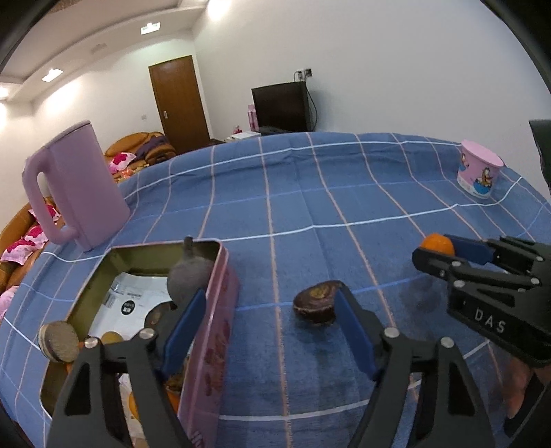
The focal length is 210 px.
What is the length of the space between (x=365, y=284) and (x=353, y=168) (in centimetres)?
22.8

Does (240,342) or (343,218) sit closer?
(240,342)

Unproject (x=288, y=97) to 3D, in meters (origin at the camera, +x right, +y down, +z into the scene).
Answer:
(0.148, -1.081, 1.394)

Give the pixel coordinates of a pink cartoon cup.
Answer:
[479, 172]

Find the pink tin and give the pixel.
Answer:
(213, 331)

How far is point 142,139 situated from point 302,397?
3987 millimetres

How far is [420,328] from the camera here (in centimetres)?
12.3

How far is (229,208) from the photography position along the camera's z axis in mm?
298

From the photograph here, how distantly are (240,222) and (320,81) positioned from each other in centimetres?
151.4

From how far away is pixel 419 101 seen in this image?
70.3cm

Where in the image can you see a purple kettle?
(75, 193)

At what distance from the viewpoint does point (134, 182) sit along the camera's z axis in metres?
0.376

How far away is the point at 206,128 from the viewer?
380.4 cm

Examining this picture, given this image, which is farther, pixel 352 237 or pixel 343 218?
pixel 343 218

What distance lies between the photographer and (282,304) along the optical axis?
0.166 m

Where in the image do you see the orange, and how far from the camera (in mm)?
(436, 243), 130 mm

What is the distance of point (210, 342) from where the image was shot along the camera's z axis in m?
0.115

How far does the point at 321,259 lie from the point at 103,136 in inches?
171.62

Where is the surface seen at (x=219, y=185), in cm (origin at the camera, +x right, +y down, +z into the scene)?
(-8.3, -8.3, 33.9)

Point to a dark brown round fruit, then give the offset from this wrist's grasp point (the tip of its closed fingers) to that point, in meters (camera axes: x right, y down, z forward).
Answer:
(314,304), offset (0.031, 0.012, 0.006)

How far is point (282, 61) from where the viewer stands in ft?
4.525

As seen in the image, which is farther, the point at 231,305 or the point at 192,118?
the point at 192,118
